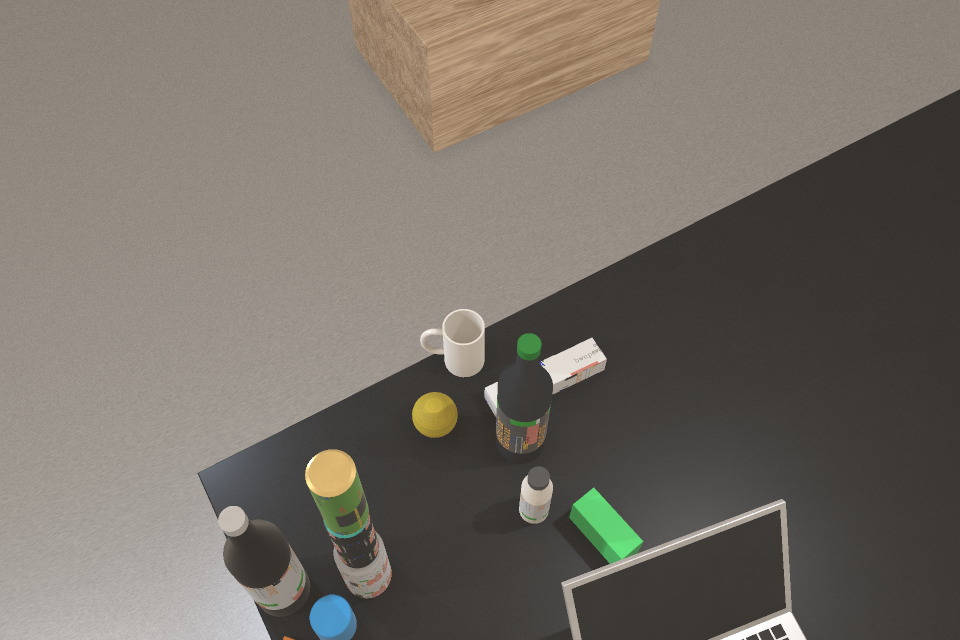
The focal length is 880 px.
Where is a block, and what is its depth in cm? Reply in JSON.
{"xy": [604, 527], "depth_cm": 122.5}
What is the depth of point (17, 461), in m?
2.18
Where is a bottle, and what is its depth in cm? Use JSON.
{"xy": [536, 495], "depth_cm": 120.1}
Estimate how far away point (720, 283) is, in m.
1.51
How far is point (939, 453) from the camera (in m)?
1.34
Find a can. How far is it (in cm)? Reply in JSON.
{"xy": [337, 491], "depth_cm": 90.6}
